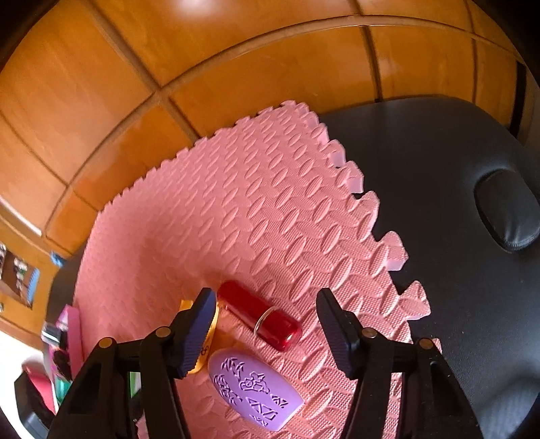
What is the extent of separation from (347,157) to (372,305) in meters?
0.160

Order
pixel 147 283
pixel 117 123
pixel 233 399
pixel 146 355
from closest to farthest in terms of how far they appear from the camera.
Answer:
pixel 146 355, pixel 233 399, pixel 147 283, pixel 117 123

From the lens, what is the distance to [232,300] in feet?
0.498

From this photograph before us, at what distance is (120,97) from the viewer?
0.247 metres

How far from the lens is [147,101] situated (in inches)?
10.77

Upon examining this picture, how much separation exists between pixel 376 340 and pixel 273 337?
0.242 feet

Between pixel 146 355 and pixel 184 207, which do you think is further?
pixel 184 207

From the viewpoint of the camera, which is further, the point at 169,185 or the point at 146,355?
the point at 169,185

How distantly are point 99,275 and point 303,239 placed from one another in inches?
14.11

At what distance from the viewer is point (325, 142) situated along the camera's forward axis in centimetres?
23.1

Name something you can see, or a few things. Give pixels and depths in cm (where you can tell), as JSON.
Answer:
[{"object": "red cylinder", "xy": [258, 316], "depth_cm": 13.5}, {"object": "yellow clip", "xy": [211, 333]}]

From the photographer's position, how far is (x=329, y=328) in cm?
9.0

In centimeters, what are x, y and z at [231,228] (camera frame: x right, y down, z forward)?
(-3.5, -0.8, 21.4)

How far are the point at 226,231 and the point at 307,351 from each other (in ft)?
0.457

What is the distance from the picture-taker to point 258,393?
100 millimetres

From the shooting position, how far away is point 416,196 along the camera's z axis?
154mm

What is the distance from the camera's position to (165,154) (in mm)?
376

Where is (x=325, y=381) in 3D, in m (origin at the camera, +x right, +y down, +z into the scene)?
(0.041, 0.099, 0.112)
